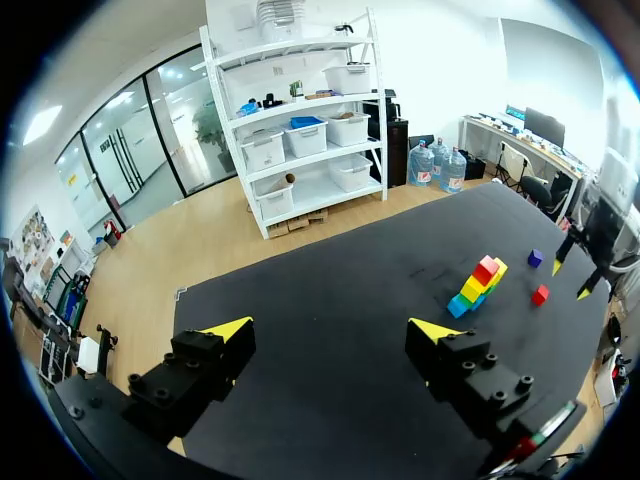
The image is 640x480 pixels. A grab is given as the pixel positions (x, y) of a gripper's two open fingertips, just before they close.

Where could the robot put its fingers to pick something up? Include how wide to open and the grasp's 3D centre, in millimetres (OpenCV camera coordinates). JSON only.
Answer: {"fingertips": [[474, 260], [500, 289]], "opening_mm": 69, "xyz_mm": [252, 48, 264]}

